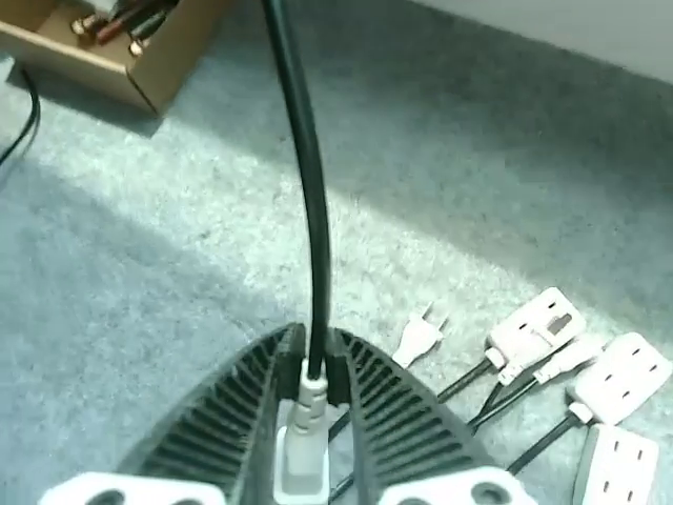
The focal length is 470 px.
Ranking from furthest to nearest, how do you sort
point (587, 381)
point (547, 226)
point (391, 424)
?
point (547, 226)
point (587, 381)
point (391, 424)

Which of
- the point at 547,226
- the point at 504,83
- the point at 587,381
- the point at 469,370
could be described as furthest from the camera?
the point at 504,83

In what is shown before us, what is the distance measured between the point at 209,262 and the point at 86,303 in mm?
85

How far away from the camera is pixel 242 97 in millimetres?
359

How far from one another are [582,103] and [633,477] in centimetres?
23.9

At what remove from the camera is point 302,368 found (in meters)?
0.119

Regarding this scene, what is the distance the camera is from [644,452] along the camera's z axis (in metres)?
0.245

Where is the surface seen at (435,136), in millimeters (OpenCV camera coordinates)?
(62, -83, 336)

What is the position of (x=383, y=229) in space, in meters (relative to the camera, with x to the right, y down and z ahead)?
(0.024, -0.016, 0.316)

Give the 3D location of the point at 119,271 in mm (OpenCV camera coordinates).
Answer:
(-154, 13, 321)

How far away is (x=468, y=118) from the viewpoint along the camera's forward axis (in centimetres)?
33.8

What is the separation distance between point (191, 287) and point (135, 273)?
0.137 ft

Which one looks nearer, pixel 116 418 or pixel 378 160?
pixel 116 418

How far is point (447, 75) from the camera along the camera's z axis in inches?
13.83

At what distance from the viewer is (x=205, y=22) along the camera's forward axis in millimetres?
368

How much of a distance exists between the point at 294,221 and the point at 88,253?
0.144 m

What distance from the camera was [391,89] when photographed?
13.82 inches

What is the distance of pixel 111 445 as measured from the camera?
11.31 inches

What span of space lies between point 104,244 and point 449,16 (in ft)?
1.006

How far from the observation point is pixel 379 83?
1.161 feet

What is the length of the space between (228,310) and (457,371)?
149mm

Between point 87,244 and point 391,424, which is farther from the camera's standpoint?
point 87,244
